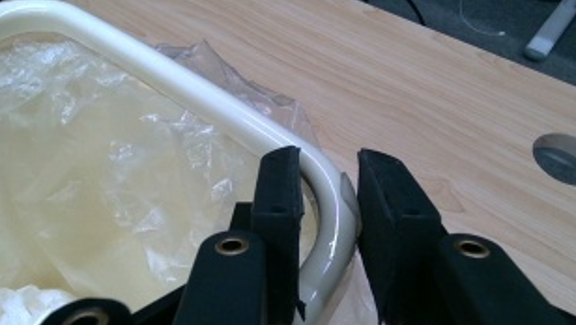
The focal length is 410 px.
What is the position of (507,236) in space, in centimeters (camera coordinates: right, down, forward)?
(14.3, 4.8, 26.3)

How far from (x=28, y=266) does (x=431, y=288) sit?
8.14 inches

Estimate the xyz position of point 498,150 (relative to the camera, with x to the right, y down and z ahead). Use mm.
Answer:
(160, -9, 306)

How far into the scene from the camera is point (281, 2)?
1.407ft

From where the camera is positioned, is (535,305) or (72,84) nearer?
(535,305)

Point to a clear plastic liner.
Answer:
(57,174)

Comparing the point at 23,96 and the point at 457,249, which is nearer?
the point at 457,249

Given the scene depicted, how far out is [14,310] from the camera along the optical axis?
0.664 feet

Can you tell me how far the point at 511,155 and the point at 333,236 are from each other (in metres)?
0.267

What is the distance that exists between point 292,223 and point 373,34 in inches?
14.09

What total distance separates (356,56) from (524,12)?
145.1cm

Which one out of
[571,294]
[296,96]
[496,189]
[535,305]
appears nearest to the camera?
[535,305]

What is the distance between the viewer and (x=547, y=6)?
1498 mm

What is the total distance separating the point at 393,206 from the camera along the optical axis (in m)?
0.074

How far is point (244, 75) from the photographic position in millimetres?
361

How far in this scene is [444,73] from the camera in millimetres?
358

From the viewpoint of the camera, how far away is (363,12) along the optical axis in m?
0.415

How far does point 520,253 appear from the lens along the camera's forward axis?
0.840 ft
